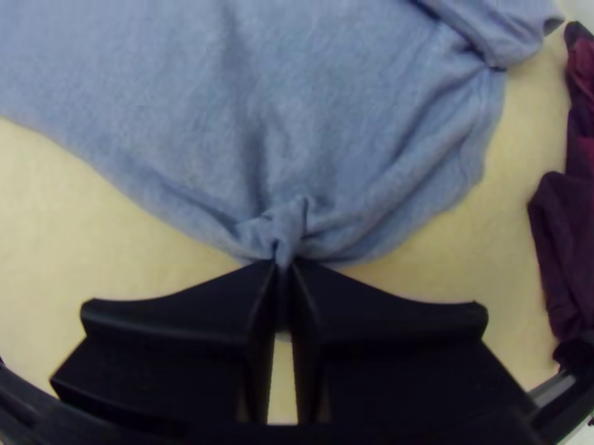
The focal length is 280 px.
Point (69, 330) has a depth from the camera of 123 mm.
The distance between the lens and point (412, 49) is 116 mm.
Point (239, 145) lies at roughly 114 mm from the camera.
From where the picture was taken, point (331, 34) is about 113 mm away.
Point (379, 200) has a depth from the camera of 117 mm.
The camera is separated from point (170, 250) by 125 mm.
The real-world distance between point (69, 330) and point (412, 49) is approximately 252 mm.
